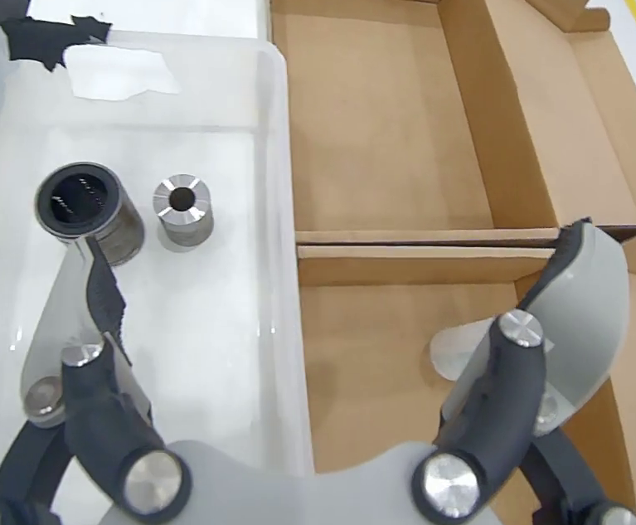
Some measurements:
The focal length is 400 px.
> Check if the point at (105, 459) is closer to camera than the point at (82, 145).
yes
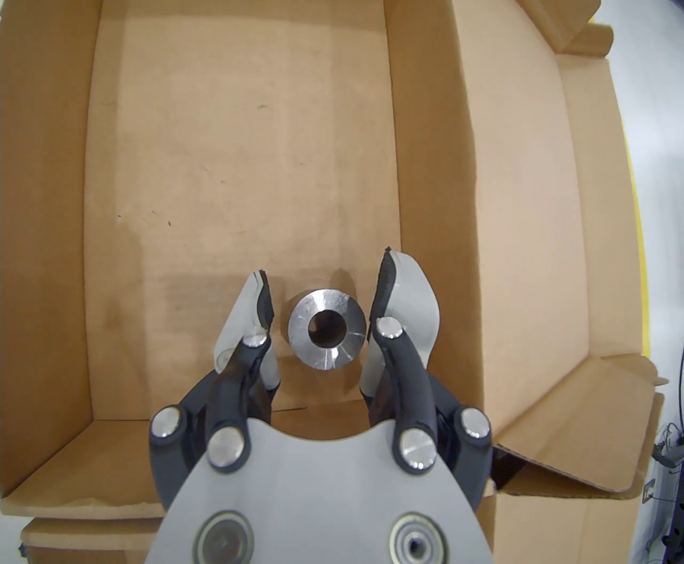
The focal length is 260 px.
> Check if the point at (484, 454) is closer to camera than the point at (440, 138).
yes
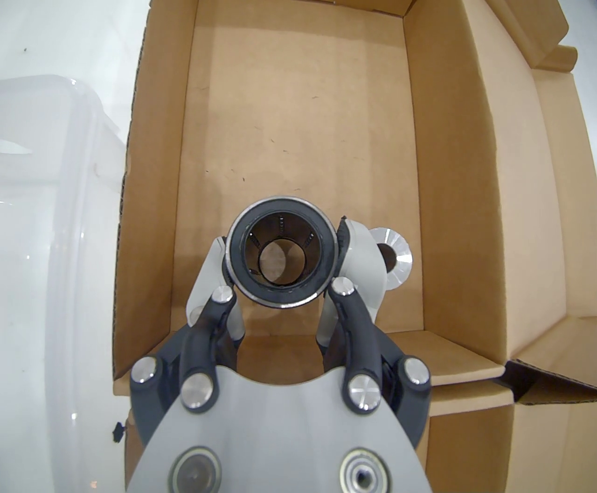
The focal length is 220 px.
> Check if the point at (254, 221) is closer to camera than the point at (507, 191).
yes
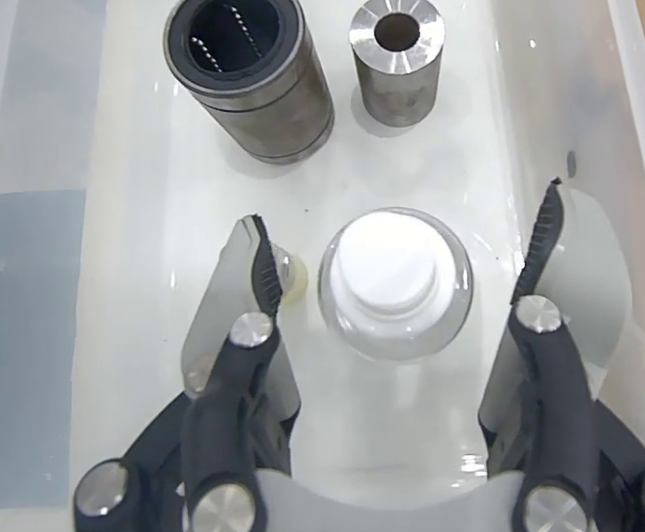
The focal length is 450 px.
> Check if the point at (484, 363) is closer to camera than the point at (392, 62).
no
